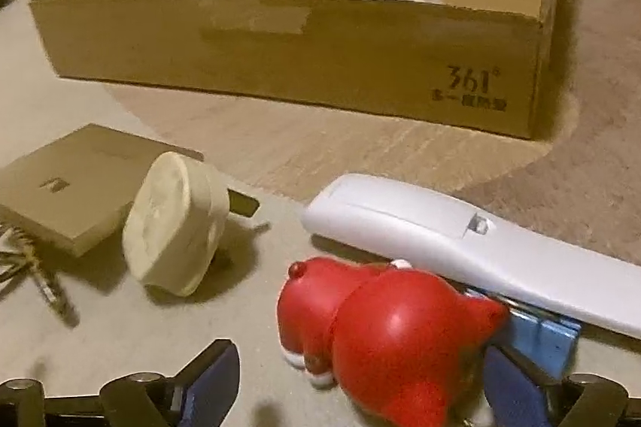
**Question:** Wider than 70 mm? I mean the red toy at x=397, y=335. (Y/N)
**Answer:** N

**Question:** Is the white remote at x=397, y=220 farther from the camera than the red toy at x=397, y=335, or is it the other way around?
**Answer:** white remote

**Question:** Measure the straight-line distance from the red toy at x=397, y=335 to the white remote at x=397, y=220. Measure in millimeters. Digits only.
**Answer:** 65

